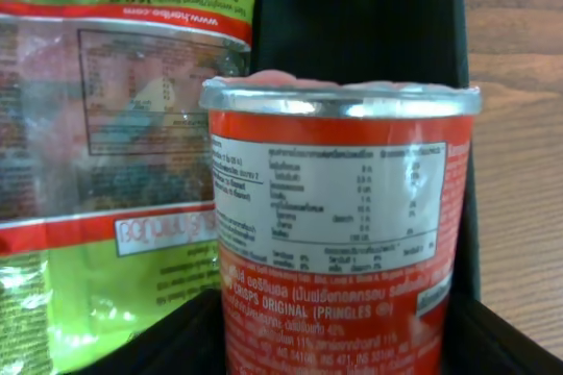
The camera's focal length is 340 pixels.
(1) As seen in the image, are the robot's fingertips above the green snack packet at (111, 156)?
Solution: no
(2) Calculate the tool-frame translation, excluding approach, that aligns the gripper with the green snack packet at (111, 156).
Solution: left by 0.074 metres, up by 0.032 metres
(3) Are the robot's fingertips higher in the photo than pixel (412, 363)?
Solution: yes
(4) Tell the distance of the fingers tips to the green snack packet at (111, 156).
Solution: about 0.088 metres
